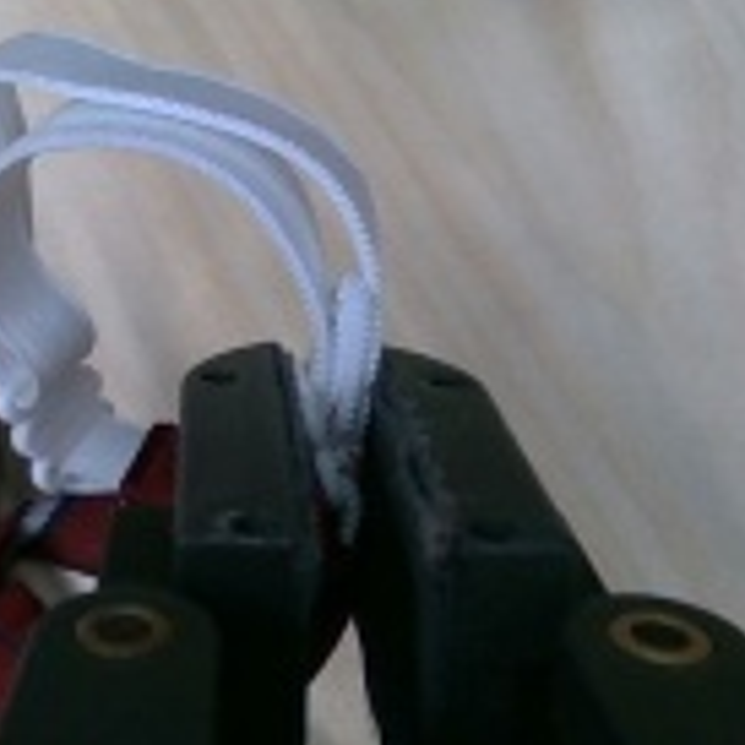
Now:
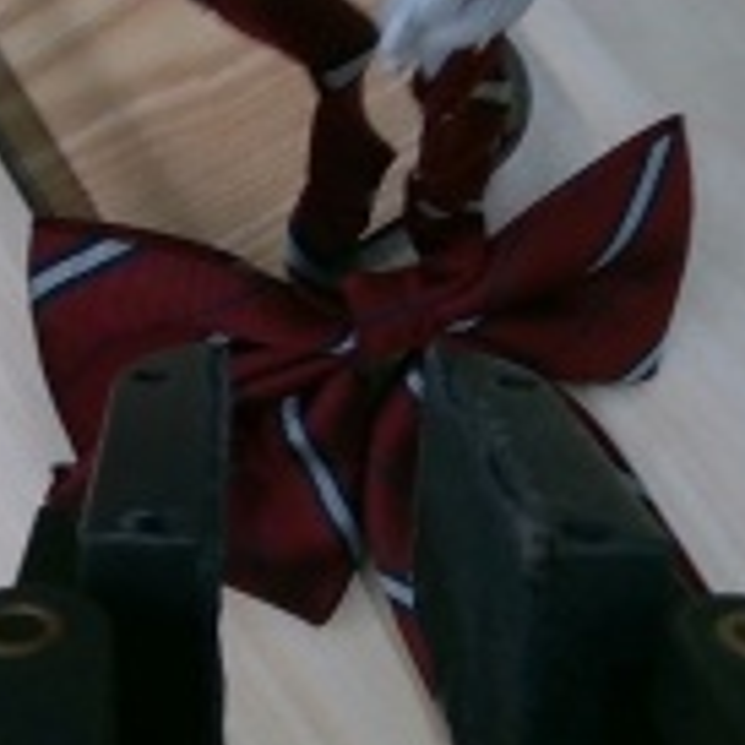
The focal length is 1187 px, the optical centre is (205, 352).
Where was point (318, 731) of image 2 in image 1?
[609, 466]
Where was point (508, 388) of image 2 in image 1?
on the gripper
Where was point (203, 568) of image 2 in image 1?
on the gripper
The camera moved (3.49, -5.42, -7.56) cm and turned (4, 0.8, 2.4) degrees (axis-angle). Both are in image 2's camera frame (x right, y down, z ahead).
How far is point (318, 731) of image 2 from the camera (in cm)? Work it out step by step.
Match in image 1: (609, 466)
Lens distortion: small
Without the rotation = (609, 466) rotated by (-4, -0.8, -2.4) degrees = (600, 533)
Parallax in x = 600 - 318 = 282 px
Pixels from centre = 600 - 205 = 395 px
Depth = (focal length * move right - pixels from centre * move ahead) / parallax = (1187 * 3.49 - 395 * (-7.56)) / 282 = (4142.63 - (-2986.2)) / 282 = 7128.83 / 282 = 25.3 cm
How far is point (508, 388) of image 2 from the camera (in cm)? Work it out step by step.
Match in image 1: it moves with the camera, so can't triangulate
Depth ≈ 9.5 cm
